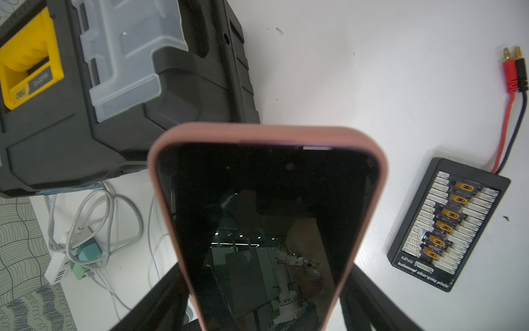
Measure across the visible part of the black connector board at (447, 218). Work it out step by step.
Physical size ≈ 14.0 cm
Opposite edges: (419, 278), (472, 167)
Size in the image = √((472 - 419)² + (278 - 167)²) = 123 px
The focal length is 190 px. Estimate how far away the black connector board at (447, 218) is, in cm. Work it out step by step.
Distance = focal length · physical size / size in the image = 190 · 14.0 / 123 = 21.6 cm
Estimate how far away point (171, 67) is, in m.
0.14
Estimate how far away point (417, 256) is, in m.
0.23
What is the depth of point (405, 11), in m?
0.24
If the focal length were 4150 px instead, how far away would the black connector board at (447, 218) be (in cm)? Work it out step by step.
Distance = focal length · physical size / size in the image = 4150 · 14.0 / 123 = 472.4 cm
